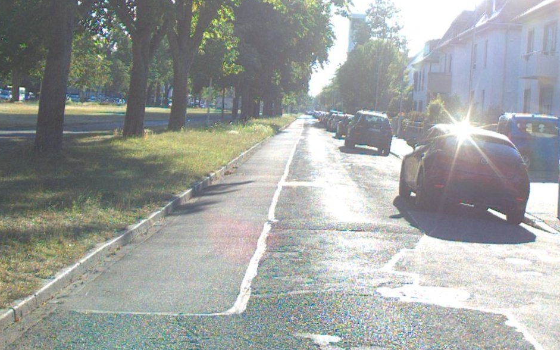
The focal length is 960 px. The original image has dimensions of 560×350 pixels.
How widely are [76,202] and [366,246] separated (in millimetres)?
3928

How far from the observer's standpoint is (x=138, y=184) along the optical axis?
16.2m

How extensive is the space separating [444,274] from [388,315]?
2075 millimetres

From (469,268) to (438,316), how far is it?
2.44m

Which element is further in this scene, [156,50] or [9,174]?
[156,50]

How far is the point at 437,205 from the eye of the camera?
56.1ft

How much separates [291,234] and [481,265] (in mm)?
2767

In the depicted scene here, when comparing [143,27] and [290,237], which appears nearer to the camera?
[290,237]

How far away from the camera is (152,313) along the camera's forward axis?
294 inches

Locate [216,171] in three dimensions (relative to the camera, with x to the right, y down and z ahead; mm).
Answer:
(-1478, -94, 22606)

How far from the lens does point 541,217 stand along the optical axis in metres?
16.7

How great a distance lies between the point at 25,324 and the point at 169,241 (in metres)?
4.42

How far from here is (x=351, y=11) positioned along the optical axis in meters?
37.1

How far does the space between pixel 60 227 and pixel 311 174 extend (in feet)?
47.7

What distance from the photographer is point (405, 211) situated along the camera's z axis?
1560 centimetres

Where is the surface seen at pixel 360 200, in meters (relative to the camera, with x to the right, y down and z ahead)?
(1.42, 0.43, 16.83)

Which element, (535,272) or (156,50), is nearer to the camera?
(535,272)

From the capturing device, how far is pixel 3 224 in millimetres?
10388

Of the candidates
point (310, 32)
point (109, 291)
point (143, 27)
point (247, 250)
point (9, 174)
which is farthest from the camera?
point (310, 32)

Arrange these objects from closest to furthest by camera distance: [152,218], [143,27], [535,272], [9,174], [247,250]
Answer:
1. [535,272]
2. [247,250]
3. [152,218]
4. [9,174]
5. [143,27]

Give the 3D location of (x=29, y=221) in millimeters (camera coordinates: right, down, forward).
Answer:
(-2797, 483, 10897)

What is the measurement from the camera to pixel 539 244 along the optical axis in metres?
12.1

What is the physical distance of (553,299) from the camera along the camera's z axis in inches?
324
